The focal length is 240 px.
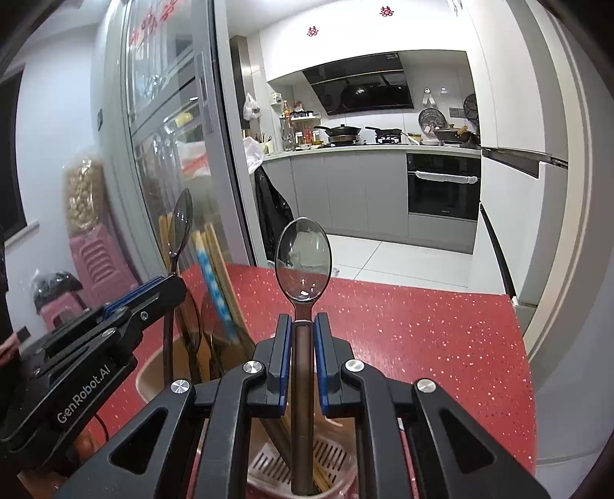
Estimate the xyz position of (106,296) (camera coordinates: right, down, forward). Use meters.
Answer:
(-1.166, 0.204, 1.049)

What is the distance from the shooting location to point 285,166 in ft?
6.80

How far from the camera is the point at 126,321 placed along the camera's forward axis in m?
0.09

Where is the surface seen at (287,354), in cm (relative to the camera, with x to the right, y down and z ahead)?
(-0.5, 3.6, 8.9)

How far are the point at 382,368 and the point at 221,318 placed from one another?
0.21 metres

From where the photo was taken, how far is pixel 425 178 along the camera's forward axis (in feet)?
4.63

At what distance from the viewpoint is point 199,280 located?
0.54 metres

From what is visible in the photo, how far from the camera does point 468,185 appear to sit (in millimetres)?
1269

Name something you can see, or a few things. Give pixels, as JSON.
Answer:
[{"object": "slotted grey drain floor", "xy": [276, 468]}]

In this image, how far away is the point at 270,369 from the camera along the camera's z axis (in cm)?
8.0

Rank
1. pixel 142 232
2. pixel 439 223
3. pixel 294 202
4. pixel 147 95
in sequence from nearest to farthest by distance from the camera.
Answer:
pixel 147 95
pixel 142 232
pixel 439 223
pixel 294 202

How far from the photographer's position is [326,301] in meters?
0.41

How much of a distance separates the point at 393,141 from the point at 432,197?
58.2 centimetres

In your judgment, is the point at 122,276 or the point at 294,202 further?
the point at 294,202

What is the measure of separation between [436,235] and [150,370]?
1.86 metres

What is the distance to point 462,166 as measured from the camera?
4.086 ft

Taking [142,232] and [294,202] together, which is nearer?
[142,232]

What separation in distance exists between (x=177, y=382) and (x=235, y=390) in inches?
0.84
